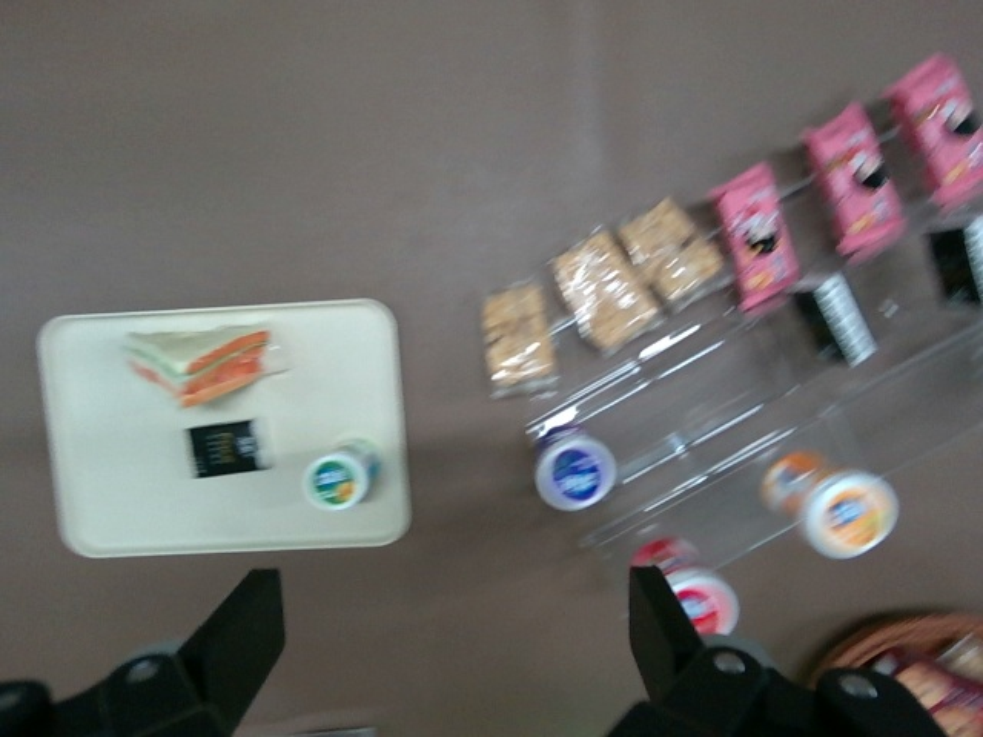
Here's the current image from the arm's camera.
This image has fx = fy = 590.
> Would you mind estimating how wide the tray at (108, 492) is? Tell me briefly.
270 millimeters wide.
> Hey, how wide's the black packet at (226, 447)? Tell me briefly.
Around 68 millimeters across.
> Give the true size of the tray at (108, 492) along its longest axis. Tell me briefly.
390 millimeters.
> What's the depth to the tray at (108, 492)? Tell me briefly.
That's 646 millimeters.
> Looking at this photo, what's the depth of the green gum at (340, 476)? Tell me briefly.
Maybe 550 millimeters.
